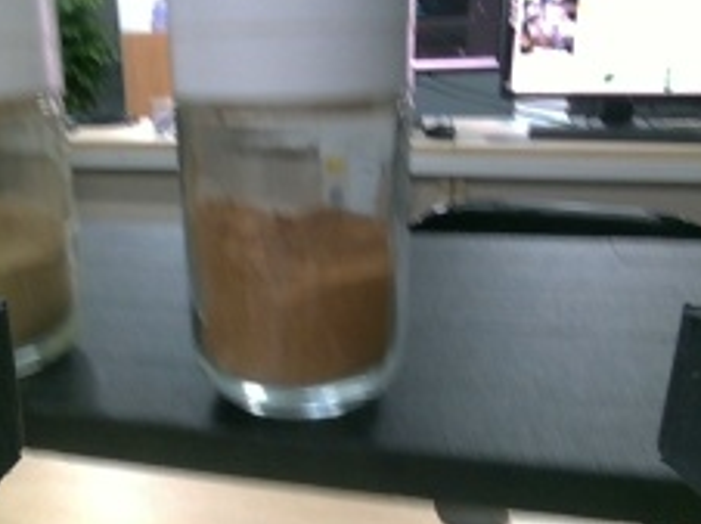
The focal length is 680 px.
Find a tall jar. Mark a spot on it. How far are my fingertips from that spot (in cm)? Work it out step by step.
Where the fingertips would meet: pixel (330, 318), depth ≈ 11.2 cm
Tall jar: pixel (286, 4), depth ≈ 13.6 cm
Forward = object depth − fingertip depth = 13.6 − 11.2 = 2.4 cm
Right of the fingertips ≈ -0.7 cm
Down from the fingertips ≈ -6.2 cm
Distance = √(forward² + right² + down²) = √(2.4² + (-0.7)² + (-6.2)²) = 6.7 cm
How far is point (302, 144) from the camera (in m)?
0.147
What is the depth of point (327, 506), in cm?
48.1
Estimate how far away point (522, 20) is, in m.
1.598
